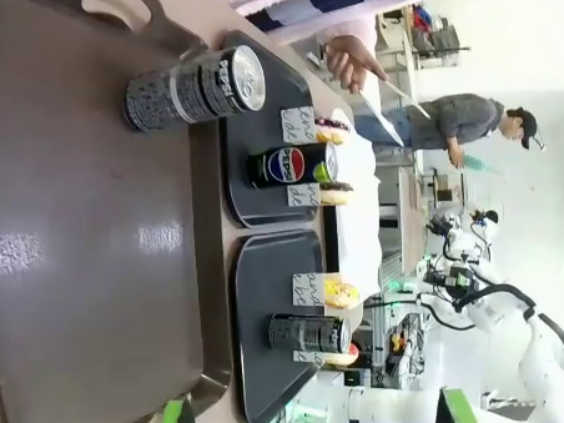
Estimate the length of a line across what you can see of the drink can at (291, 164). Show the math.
Real size ≈ 4.6 cm
Edge pixels: (290, 146), (294, 184)
Size in pixels = √((294 - 290)² + (184 - 146)²) = 38 px
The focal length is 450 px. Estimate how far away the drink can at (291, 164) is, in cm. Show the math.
Distance from the camera = focal length · real size / size in pixels = 450 · 4.6 / 38 = 54.5 cm
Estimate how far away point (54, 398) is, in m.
0.32
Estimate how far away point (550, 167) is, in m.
3.76
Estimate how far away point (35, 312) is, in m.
0.31
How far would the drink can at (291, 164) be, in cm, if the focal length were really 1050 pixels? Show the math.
Distance from the camera = focal length · real size / size in pixels = 1050 · 4.6 / 38 = 127.1 cm
